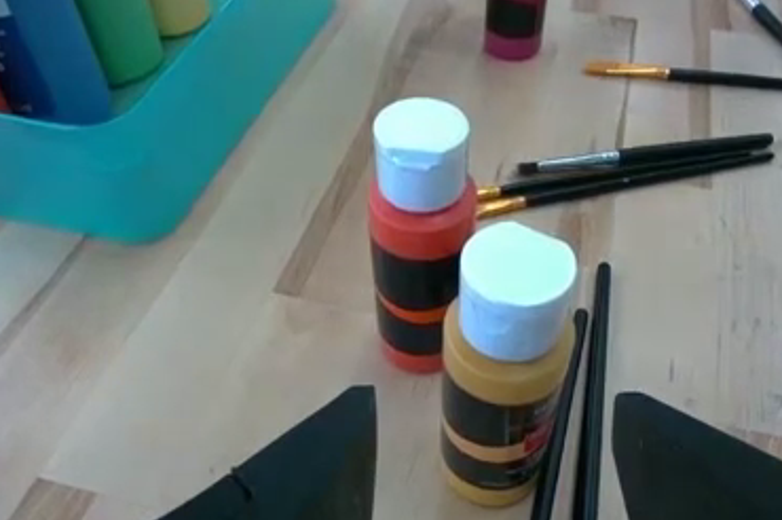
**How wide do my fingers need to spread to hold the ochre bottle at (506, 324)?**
3.1 cm

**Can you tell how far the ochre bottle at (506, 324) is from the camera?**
16.1 cm

